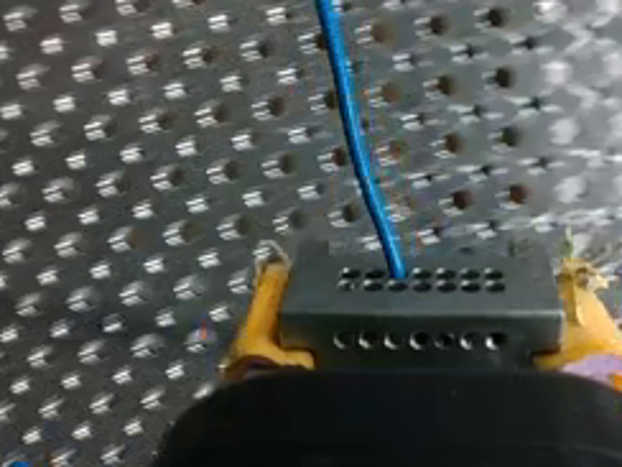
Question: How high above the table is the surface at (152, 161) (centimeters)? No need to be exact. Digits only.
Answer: 0

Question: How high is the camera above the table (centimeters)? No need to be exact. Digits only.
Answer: 26

